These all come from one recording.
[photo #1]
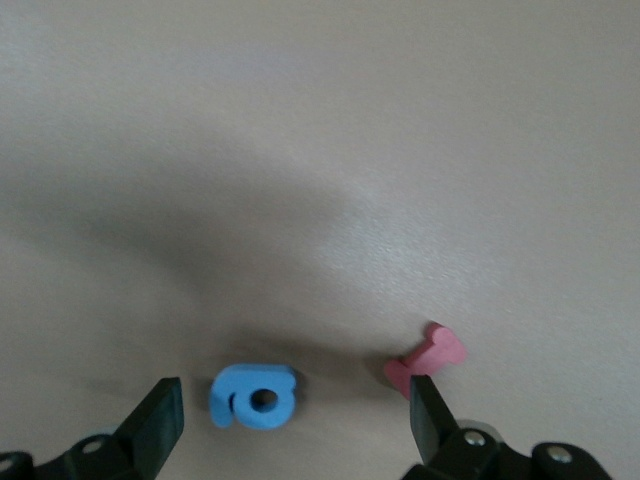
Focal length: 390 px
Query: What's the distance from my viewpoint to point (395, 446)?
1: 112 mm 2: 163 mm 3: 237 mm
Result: 2
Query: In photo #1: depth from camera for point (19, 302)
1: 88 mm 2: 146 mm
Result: 2
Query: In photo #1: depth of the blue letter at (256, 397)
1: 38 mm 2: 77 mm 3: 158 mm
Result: 3
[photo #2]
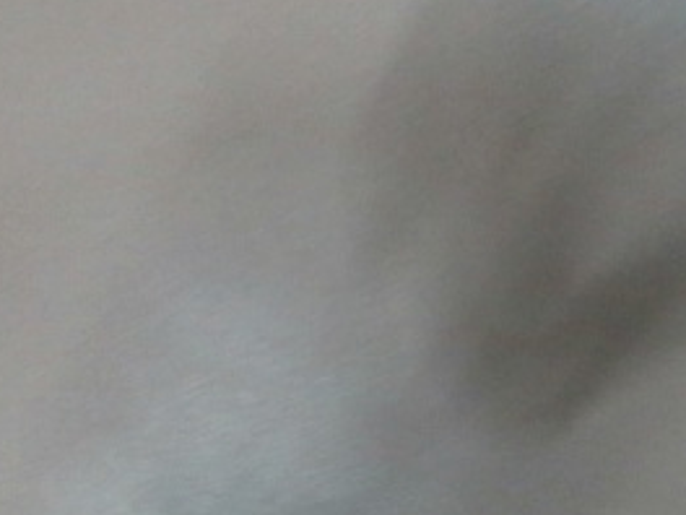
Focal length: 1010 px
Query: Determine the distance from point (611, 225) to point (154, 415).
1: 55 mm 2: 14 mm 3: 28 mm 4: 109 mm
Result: 4
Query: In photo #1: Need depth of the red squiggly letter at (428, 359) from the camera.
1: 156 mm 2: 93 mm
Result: 1
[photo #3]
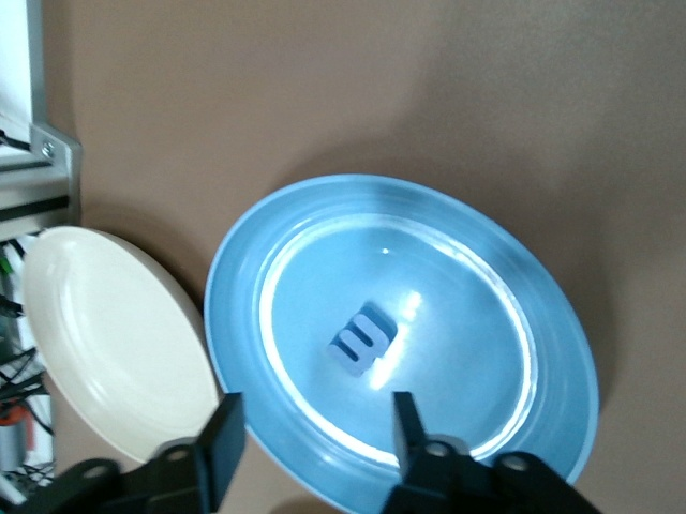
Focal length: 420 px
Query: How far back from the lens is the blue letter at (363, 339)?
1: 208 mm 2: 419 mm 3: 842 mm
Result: 1
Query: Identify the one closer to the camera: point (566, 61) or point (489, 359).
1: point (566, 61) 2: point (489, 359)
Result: 1
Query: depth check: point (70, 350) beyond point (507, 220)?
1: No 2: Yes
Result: 2
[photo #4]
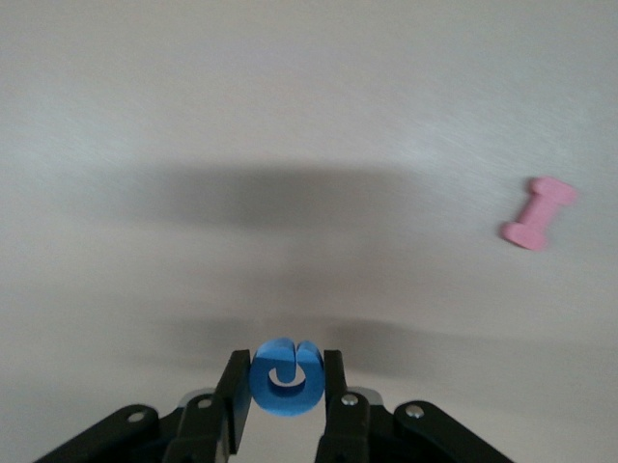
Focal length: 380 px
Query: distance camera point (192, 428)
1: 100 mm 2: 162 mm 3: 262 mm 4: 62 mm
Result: 1
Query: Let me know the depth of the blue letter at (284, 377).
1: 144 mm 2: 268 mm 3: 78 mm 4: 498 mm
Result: 1
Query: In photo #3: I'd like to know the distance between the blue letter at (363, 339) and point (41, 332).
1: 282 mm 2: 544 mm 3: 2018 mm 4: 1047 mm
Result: 1
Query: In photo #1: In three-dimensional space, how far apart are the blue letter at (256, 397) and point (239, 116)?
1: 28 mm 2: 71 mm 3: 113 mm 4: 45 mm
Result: 3
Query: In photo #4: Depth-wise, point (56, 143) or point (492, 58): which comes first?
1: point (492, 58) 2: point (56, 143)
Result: 1
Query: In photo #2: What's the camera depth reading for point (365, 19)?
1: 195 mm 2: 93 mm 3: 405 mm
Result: 1
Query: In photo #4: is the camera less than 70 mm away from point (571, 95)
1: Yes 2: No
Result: 2
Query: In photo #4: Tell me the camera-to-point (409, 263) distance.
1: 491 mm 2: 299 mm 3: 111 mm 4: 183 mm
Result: 4
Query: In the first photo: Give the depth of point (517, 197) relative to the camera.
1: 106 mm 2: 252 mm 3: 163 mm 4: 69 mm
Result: 3
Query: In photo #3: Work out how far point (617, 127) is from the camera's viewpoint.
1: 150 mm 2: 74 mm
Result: 1
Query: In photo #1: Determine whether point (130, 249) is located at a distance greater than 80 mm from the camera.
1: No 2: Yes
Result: 2
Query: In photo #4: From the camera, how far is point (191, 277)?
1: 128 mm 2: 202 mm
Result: 2
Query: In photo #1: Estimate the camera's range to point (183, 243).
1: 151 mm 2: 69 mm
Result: 1
